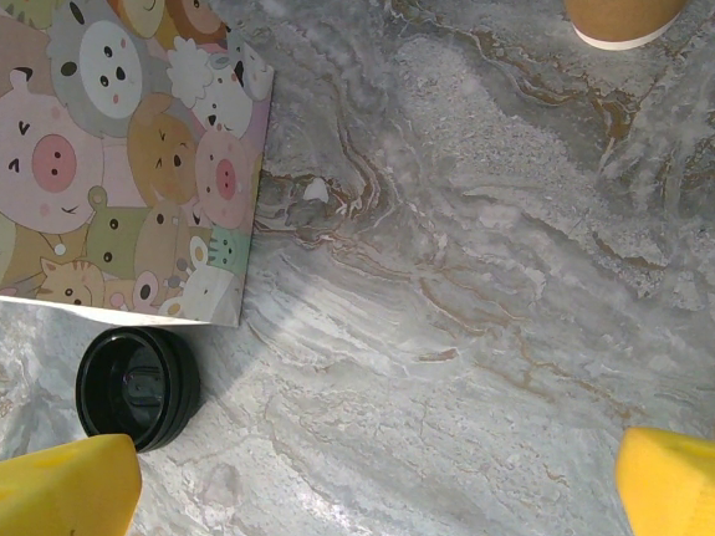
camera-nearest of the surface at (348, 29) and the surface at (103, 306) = surface at (103, 306)
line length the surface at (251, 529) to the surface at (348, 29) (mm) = 368
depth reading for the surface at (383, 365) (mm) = 308
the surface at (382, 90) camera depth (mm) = 349
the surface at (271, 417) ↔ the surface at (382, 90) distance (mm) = 244
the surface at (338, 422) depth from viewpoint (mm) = 314
